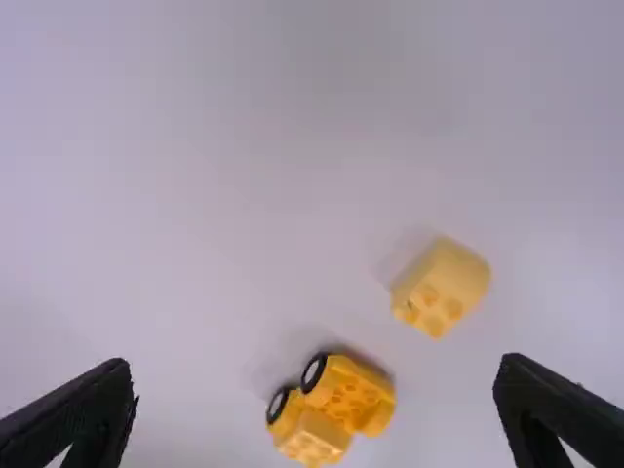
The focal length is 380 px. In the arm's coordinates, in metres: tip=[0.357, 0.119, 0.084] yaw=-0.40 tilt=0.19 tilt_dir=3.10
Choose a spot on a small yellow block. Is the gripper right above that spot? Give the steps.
Small yellow block: pixel (447, 282)
Where the gripper would land: (357, 192)
Error right in the image ≈ 0.048 m
Error up in the image ≈ -0.037 m
Image right, in the arm's axes = (cos(yaw), sin(yaw)) = (cos(-0.40), sin(-0.40)) = (0.921, -0.389)
Image up, in the arm's axes = (-sin(yaw), cos(yaw)) = (0.389, 0.921)
Move = error right × image right + error up × image up = 0.048 × (0.921, -0.389) + (-0.037) × (0.389, 0.921) = (0.030, -0.053) m
New position = tip + move = (0.357, 0.119) + (0.030, -0.053) = (0.387, 0.066) m
Distance to move = √(0.030² + (-0.053)²) = 0.061 m
Lined up (within 0.02 m)? 0.061 ≥ 0.02, so no
